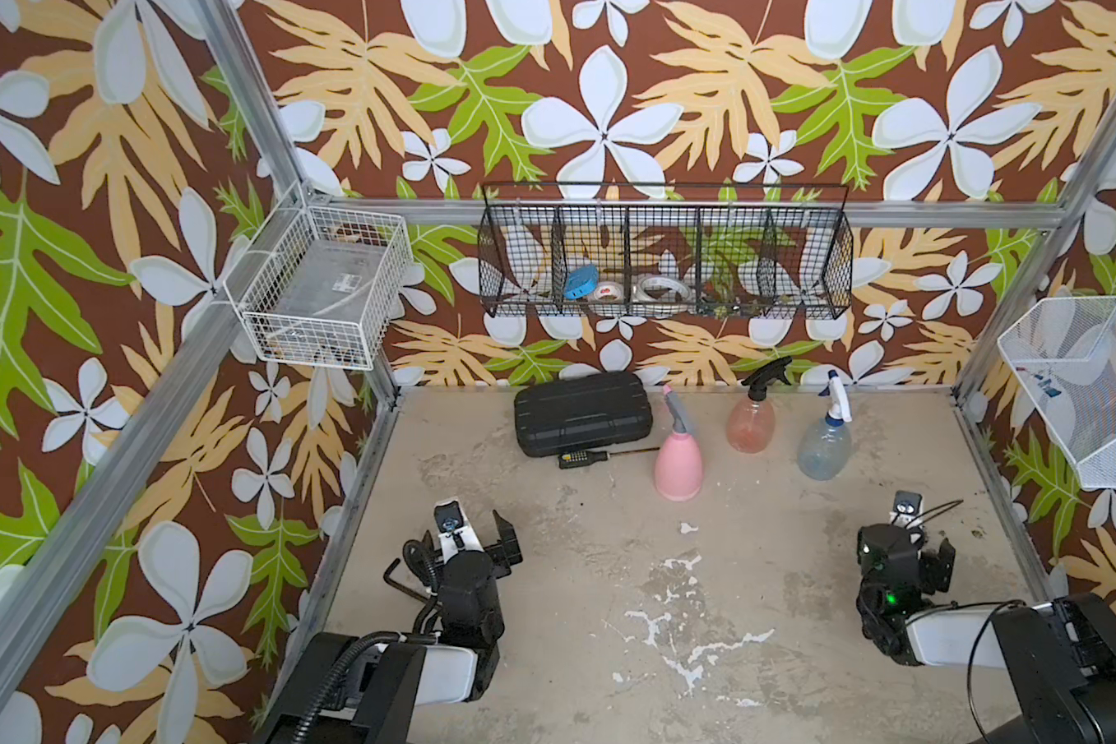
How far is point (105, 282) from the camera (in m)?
0.607
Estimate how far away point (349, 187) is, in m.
0.938
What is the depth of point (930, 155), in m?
0.903
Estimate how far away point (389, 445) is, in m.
1.143
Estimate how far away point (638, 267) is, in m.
1.016
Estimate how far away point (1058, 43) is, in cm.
79.2
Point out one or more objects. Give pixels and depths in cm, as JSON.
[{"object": "blue white spray nozzle", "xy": [837, 393], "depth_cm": 98.9}, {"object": "black yellow screwdriver", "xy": [567, 459], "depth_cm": 109.2}, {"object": "blue round item in basket", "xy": [580, 282], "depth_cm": 96.8}, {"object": "black plastic case", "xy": [576, 413], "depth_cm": 111.8}, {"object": "white tape roll in basket", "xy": [656, 288], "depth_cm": 100.2}]
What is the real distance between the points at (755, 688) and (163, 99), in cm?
104.0
